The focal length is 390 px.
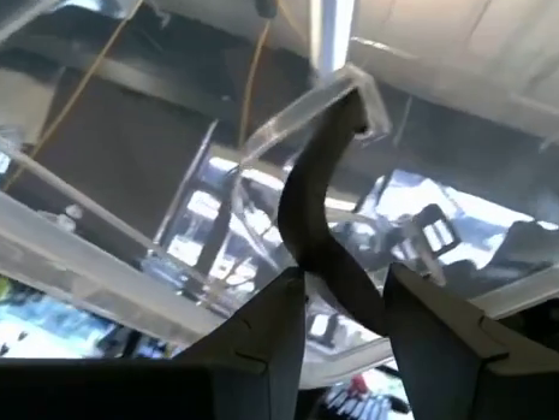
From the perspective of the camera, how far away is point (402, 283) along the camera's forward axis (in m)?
0.086

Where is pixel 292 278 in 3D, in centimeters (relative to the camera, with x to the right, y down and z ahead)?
(0.3, 1.6, 8.9)

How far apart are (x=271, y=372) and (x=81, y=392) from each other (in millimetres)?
30

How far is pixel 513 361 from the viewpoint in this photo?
53 millimetres

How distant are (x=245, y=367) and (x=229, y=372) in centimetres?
1.3

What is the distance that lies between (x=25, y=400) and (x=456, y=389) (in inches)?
2.35

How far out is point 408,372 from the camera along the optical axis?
0.084 metres

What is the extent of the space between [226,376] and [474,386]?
39 mm

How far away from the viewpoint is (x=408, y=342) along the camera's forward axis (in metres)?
0.084

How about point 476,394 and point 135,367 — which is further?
point 476,394

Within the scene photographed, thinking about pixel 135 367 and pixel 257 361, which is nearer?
pixel 135 367

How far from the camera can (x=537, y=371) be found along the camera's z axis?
0.043 meters

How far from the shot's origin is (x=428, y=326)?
7.2 centimetres

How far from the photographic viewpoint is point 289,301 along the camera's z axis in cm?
7.8

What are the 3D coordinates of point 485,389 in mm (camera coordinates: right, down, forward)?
(29, 25, 53)

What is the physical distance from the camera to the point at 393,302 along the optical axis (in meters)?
0.092

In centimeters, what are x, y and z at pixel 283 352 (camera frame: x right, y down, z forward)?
(0.1, 2.5, 6.8)

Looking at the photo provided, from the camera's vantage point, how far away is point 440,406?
0.068 m
